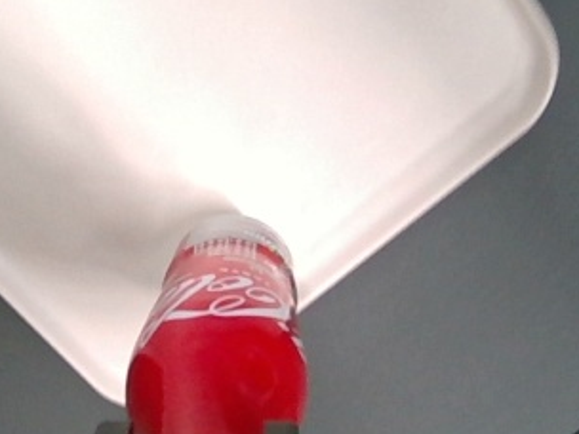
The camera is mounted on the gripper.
If I'm looking through this camera, how far away is the tray at pixel <75, 0>?
Answer: 11.3 inches from the camera.
Depth order question: does the coke bottle at pixel <210, 417> come after the surface at <157, 130> going away from the camera?
Answer: No.
How far off is the surface at <461, 362> from whoever took this picture?
Answer: Somewhere near 15.3 inches.
Which is the more distant of the surface at <77, 33> and the surface at <345, 326>?
Answer: It would be the surface at <345, 326>.
